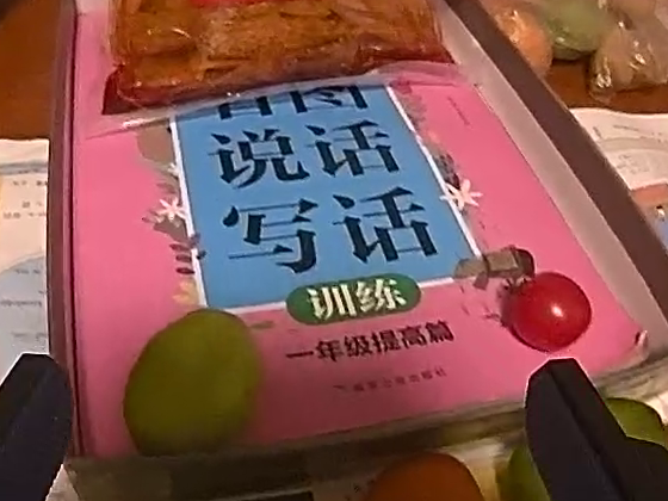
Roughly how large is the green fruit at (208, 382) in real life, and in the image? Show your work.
True size: about 3.9 cm
Endpoints: (127, 382), (259, 382)
Size in pixels = 259 - 127 = 132 px
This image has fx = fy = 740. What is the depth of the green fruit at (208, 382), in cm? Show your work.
Distance from the camera = focal length * true size / size in pixels = 740 * 3.9 / 132 = 21.9 cm
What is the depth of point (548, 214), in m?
0.322
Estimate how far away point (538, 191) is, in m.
0.332
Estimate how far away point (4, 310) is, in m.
0.266
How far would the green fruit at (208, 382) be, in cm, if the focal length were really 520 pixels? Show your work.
Distance from the camera = focal length * true size / size in pixels = 520 * 3.9 / 132 = 15.4 cm
